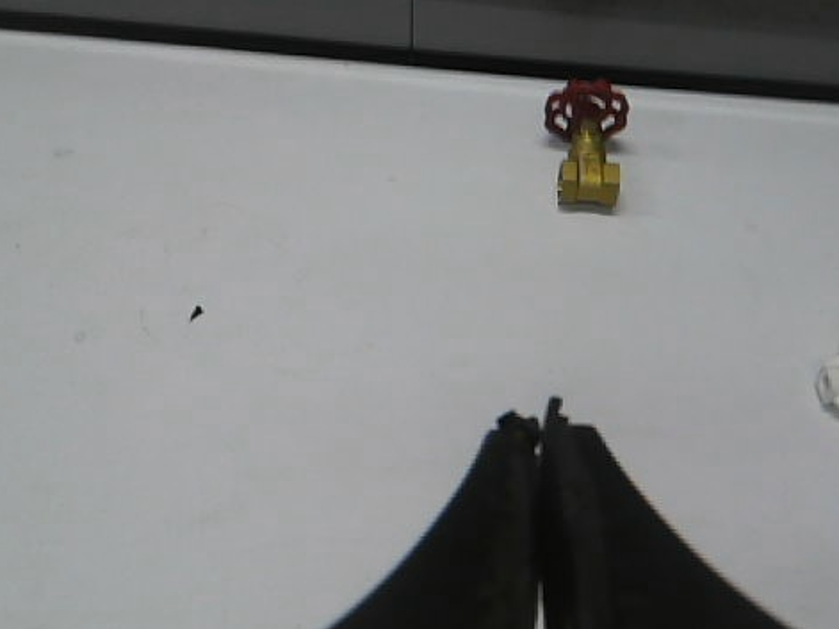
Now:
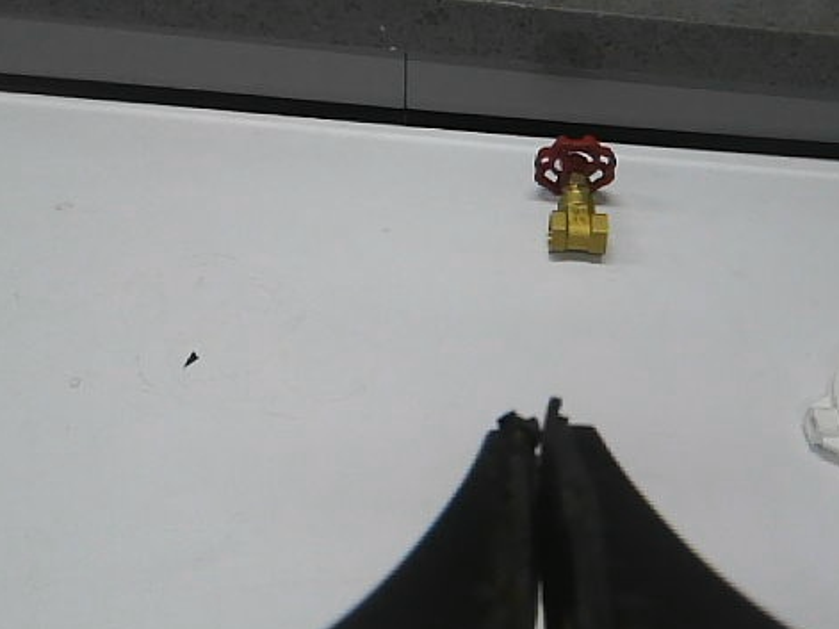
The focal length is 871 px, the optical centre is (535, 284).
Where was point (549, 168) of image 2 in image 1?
[559, 114]
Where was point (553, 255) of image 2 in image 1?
[562, 207]
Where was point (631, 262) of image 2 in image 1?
[643, 214]
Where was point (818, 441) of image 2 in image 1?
[831, 400]
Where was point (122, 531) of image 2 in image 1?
[130, 490]
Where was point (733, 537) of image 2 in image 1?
[743, 497]
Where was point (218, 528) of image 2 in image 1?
[226, 487]
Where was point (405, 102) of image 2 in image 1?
[411, 41]
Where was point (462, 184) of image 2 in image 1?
[470, 129]
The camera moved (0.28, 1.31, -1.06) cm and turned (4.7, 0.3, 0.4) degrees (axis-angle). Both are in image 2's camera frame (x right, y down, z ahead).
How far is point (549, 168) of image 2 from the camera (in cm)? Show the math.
Same point in image 1: (559, 114)
Lens distortion: small
Without the rotation = (559, 114) rotated by (-4.7, -0.3, -0.4) degrees = (553, 187)
Parallax in y = 187 − 168 = 19 px
Pixels from centre = 187 − 284 = -97 px
Depth = (focal length × move down − pixels from centre × move ahead) ÷ parallax = (871 × 1.31 − (-97) × (-1.06)) ÷ 19 = (1141.01 − 102.82) ÷ 19 = 1038.19 ÷ 19 = 54.6 cm
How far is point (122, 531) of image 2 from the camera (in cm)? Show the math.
Same point in image 1: (130, 490)
Lens distortion: small
Without the rotation = (130, 490) rotated by (-4.7, -0.3, -0.4) degrees = (117, 571)
Parallax in y = 571 − 531 = 40 px
Pixels from centre = 571 − 284 = 287 px
Depth = (focal length × move down − pixels from centre × move ahead) ÷ parallax = (871 × 1.31 − 287 × (-1.06)) ÷ 40 = (1141.01 − (-304.22)) ÷ 40 = 1445.23 ÷ 40 = 36.1 cm
